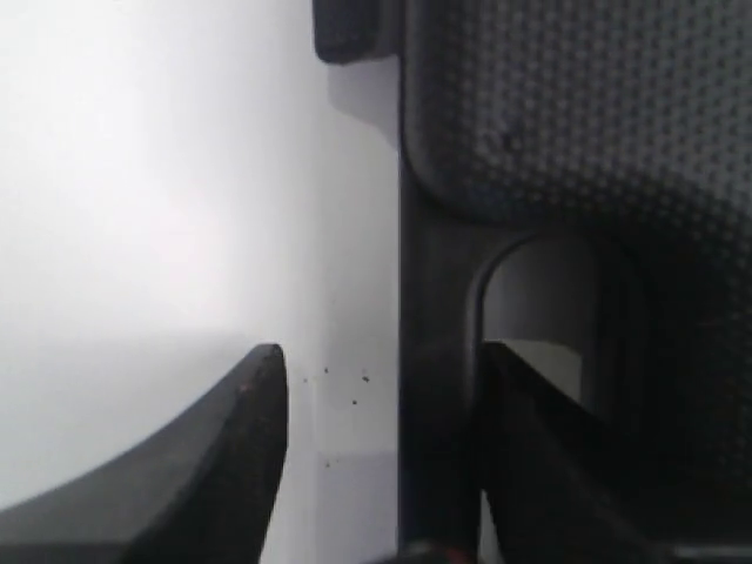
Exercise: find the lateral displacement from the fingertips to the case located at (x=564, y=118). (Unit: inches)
right by 0.9 in
